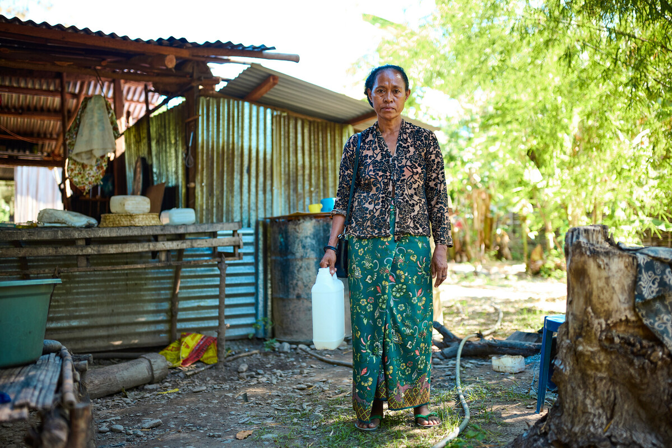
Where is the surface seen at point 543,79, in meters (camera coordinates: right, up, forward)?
(2.80, 1.95, 6.44)

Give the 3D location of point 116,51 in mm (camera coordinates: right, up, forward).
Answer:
(-2440, 1919, 5305)

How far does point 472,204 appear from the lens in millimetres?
14188

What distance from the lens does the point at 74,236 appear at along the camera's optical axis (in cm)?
404

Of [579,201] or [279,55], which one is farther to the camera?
[579,201]

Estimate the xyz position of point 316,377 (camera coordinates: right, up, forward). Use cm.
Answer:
(-17, -140, 435)

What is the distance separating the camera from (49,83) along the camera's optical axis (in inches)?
306

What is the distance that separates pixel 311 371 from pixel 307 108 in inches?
136

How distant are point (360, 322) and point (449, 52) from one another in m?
6.01

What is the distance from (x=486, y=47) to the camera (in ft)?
19.7

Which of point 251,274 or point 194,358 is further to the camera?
point 251,274

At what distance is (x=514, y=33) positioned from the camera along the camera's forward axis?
5.54m

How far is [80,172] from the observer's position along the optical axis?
5.70 m

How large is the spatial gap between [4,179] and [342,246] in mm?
15413

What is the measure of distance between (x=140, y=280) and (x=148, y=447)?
2.80 m

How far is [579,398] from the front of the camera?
1.96 meters

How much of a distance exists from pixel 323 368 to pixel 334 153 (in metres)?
3.29

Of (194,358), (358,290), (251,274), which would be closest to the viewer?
(358,290)

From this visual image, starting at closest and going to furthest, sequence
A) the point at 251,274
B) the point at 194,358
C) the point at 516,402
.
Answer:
the point at 516,402
the point at 194,358
the point at 251,274

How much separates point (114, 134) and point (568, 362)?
551 centimetres

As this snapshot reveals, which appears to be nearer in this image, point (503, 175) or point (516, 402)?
point (516, 402)

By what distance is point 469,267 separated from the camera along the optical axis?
1333cm

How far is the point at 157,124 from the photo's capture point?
675 cm
